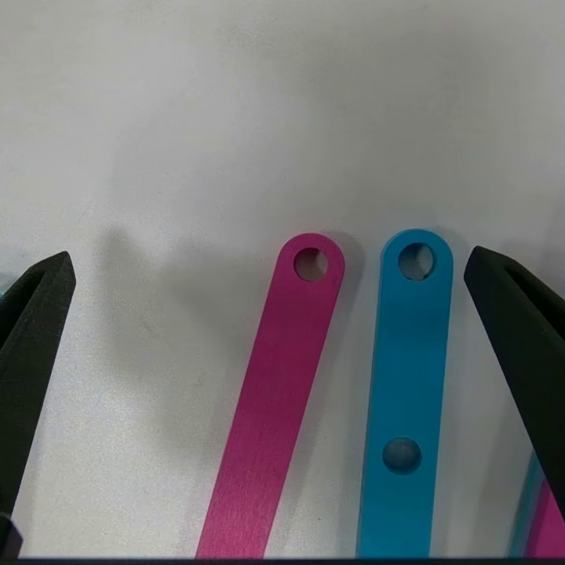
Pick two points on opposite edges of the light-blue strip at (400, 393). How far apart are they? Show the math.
Physical size ~ 1.9 cm
Endpoints: (371, 391), (443, 397)
Apparent size = sqrt((443 - 371)**2 + (397 - 391)**2) = 72 px
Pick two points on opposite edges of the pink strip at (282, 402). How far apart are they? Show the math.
Physical size ~ 1.8 cm
Endpoints: (241, 390), (306, 409)
Apparent size = sqrt((306 - 241)**2 + (409 - 390)**2) = 68 px
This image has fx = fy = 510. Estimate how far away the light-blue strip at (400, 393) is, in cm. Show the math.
Depth = focal length * physical size / apparent size = 510 * 1.9 / 72 = 13.5 cm
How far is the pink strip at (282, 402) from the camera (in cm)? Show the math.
Depth = focal length * physical size / apparent size = 510 * 1.8 / 68 = 13.5 cm
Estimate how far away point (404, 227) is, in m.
0.138
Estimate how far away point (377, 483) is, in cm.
13.3
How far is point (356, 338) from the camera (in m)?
0.140
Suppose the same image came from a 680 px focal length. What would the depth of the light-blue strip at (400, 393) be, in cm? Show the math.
Depth = focal length * physical size / apparent size = 680 * 1.9 / 72 = 17.9 cm
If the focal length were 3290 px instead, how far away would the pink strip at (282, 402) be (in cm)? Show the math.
Depth = focal length * physical size / apparent size = 3290 * 1.8 / 68 = 87.1 cm
